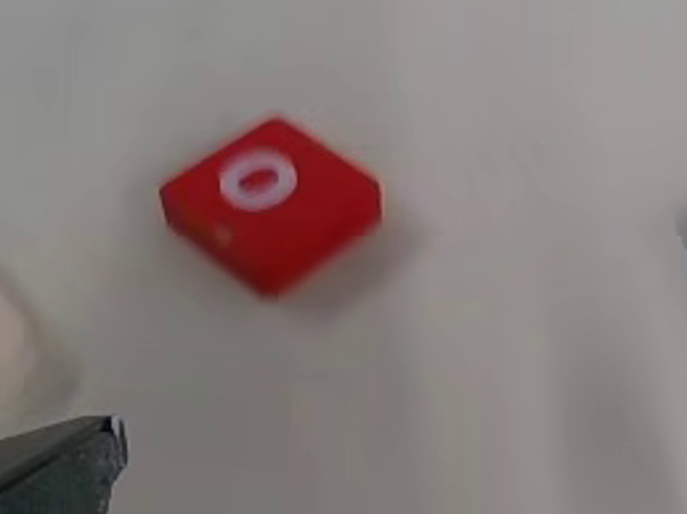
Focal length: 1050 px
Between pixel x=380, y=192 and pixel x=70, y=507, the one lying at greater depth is pixel x=380, y=192.
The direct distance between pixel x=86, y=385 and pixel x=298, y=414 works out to 4.1 centimetres.
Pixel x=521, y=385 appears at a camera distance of 19.1 centimetres.
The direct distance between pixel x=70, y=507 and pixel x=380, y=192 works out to 12.8 centimetres.
